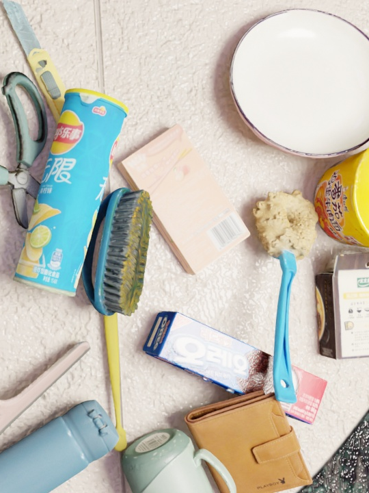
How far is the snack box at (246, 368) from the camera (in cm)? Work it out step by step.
Opposite edges: (151, 327), (320, 405)
Real size across the line of sight ≈ 21.5 cm
Size in the image = sqrt((320 - 151)^2 + (405 - 327)^2) = 186 px
Focal length ≈ 630 px
Depth = focal length * real size / size in the image = 630 * 21.5 / 186 = 72.8 cm
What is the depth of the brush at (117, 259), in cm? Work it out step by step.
Opposite edges: (125, 187), (107, 316)
Real size across the line of sight ≈ 14.3 cm
Size in the image = sqrt((125 - 107)^2 + (316 - 187)^2) = 130 px
Depth = focal length * real size / size in the image = 630 * 14.3 / 130 = 69.3 cm
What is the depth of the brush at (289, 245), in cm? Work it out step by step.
Opposite edges: (270, 192), (294, 403)
Real size across the line of sight ≈ 23.9 cm
Size in the image = sqrt((294 - 270)^2 + (403 - 192)^2) = 212 px
Depth = focal length * real size / size in the image = 630 * 23.9 / 212 = 71.0 cm
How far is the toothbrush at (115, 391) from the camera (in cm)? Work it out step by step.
Opposite edges: (110, 315), (120, 451)
Real size across the line of sight ≈ 15.6 cm
Size in the image = sqrt((120 - 110)^2 + (451 - 315)^2) = 136 px
Depth = focal length * real size / size in the image = 630 * 15.6 / 136 = 72.3 cm
